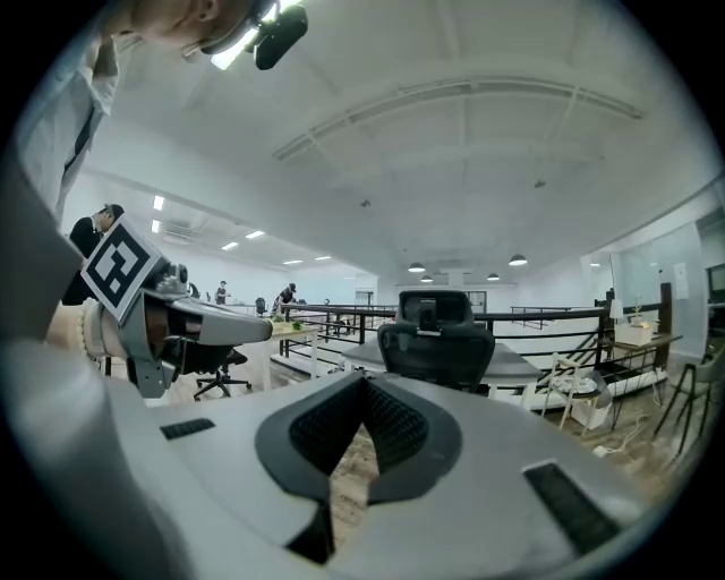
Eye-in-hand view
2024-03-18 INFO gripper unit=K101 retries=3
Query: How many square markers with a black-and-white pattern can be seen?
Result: There is one square marker with a black-and-white pattern.
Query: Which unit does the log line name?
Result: The log line names unit K101.
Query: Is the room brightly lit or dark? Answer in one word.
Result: Bright
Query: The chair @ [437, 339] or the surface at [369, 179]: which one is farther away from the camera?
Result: The surface at [369, 179].
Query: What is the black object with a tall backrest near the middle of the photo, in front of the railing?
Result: An office chair
